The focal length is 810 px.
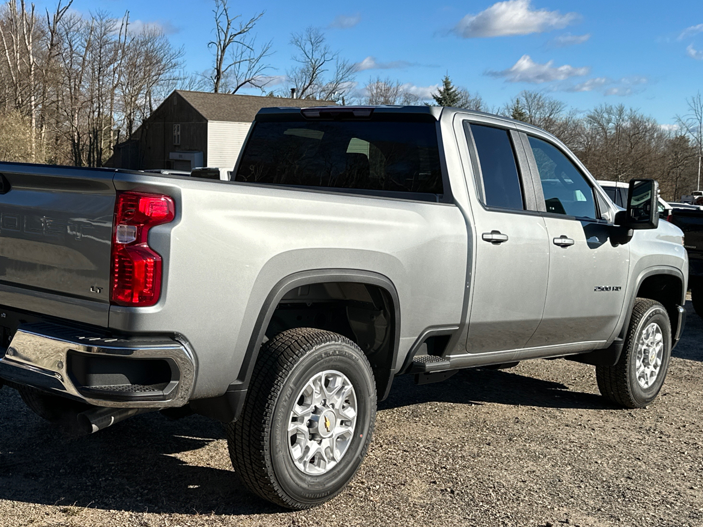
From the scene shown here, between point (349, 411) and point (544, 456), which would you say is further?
point (544, 456)

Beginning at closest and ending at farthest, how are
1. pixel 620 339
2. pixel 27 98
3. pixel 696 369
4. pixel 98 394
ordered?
1. pixel 98 394
2. pixel 620 339
3. pixel 696 369
4. pixel 27 98

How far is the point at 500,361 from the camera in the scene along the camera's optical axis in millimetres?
5164

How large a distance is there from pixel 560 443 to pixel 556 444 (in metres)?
0.07

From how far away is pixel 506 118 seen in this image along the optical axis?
17.4ft

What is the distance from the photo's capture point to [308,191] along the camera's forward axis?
12.6 ft

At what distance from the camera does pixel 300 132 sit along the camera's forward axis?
5345mm

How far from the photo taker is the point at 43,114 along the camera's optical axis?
167 ft

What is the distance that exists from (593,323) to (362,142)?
214 cm

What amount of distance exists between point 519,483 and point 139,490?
2102 mm

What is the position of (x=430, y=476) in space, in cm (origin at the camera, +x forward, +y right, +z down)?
(463, 45, 122)

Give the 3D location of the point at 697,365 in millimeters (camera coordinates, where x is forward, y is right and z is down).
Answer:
(8587, 3574, 1058)

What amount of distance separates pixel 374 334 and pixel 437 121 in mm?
1327

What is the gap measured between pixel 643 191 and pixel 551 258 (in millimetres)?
905

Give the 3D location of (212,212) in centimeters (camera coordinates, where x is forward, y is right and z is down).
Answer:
(330, -57, -21)

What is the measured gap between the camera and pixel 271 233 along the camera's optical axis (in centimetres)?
356

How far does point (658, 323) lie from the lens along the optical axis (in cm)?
662

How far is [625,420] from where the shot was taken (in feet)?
20.3

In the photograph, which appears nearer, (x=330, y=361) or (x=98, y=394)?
(x=98, y=394)

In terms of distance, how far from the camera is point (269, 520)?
3.90 meters

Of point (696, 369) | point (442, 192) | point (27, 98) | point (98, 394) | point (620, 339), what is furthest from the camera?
point (27, 98)

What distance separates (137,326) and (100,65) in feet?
191
